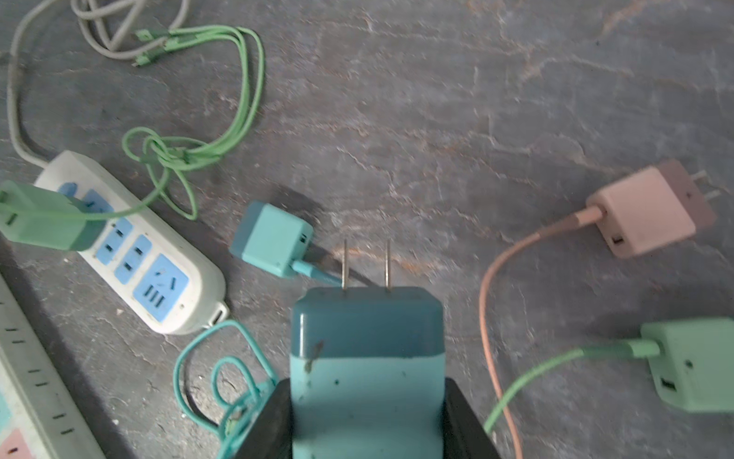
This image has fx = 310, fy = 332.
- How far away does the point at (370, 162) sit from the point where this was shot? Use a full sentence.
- The depth of the point at (370, 162) is 24 cm.
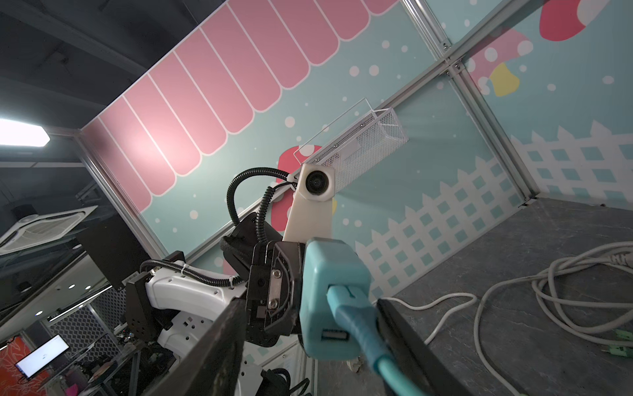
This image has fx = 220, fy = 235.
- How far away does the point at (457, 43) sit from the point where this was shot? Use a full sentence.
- The depth of the point at (457, 43) is 54 cm.
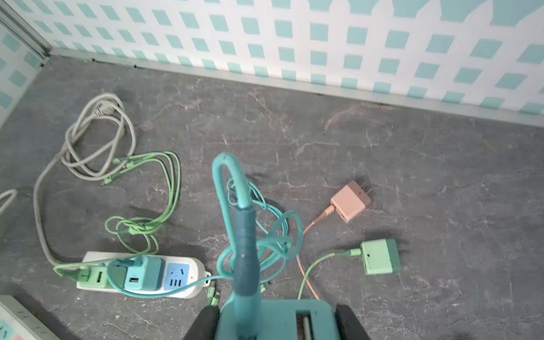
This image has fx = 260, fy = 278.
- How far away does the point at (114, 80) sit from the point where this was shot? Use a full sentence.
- The depth of the point at (114, 80) is 59 cm.
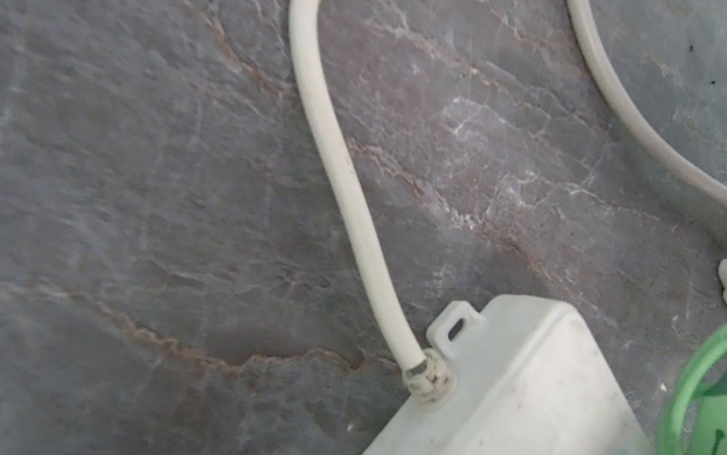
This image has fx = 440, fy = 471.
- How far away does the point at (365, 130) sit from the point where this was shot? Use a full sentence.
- The depth of the point at (365, 130) is 12 cm.
